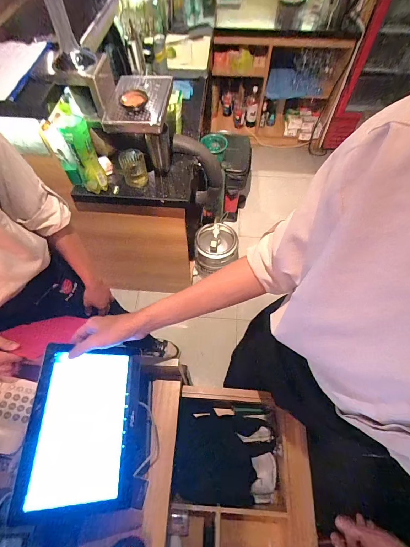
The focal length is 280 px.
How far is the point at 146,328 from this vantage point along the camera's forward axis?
0.47 meters

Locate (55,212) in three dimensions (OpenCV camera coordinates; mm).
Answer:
(-332, -136, 621)

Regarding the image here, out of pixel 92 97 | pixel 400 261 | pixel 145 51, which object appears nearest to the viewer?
pixel 400 261

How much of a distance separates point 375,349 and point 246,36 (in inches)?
67.98

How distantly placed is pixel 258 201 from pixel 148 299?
944 millimetres

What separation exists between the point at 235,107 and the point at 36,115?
169.6 cm

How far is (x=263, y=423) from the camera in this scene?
2.432 ft

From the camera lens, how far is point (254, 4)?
1.58 m

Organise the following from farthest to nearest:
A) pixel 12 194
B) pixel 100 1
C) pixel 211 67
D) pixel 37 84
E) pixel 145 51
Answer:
pixel 211 67 → pixel 145 51 → pixel 100 1 → pixel 37 84 → pixel 12 194

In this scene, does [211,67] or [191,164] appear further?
[211,67]

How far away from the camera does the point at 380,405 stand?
10.76 inches

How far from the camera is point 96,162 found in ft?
2.85

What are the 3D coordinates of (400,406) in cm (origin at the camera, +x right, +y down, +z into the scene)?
(17.4, 11.9, 25.0)

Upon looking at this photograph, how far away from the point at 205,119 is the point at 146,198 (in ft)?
4.08

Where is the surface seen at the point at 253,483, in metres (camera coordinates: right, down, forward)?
(0.117, 0.505, 0.674)

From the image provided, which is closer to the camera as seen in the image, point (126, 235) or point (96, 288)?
point (96, 288)

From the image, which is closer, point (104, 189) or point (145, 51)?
point (104, 189)

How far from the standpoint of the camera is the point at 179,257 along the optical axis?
52.46 inches

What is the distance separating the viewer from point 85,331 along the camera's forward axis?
508mm

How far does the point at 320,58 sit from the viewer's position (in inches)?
62.55

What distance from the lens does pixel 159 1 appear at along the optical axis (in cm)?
137.0

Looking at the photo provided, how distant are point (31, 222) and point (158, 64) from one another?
1079 millimetres

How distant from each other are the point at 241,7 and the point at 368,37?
2.646 feet
